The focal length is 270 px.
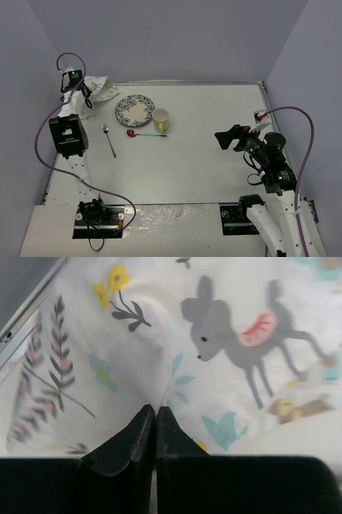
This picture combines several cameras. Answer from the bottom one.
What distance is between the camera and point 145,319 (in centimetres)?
17.8

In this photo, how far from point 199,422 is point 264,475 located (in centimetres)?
16.8

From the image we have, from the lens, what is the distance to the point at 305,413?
10.50 inches

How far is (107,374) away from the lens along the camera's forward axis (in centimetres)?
19.0

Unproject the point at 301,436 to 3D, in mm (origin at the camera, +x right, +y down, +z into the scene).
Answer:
(126, 49, 266)

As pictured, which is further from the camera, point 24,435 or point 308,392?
point 308,392

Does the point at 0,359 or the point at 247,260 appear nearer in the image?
the point at 247,260

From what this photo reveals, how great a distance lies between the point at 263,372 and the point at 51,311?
0.529 feet

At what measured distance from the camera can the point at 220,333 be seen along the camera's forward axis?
0.20 metres

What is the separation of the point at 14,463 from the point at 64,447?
188mm

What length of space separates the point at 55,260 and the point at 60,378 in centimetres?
11.2

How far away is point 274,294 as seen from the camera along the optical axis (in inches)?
7.76

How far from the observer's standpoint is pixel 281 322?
201 millimetres

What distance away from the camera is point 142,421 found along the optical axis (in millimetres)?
115

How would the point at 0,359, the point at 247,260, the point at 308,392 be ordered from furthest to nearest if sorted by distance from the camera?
the point at 308,392
the point at 0,359
the point at 247,260

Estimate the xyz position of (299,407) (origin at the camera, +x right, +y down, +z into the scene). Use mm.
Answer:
(124, 21, 265)

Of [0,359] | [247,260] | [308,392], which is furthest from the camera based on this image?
[308,392]

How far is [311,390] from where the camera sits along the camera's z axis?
26.7 centimetres

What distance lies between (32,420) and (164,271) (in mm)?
146

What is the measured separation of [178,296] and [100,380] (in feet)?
0.26

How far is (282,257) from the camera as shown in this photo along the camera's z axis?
192mm

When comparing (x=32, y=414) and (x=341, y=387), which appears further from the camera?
(x=341, y=387)

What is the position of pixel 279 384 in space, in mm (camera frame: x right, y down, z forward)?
(83, -1, 208)
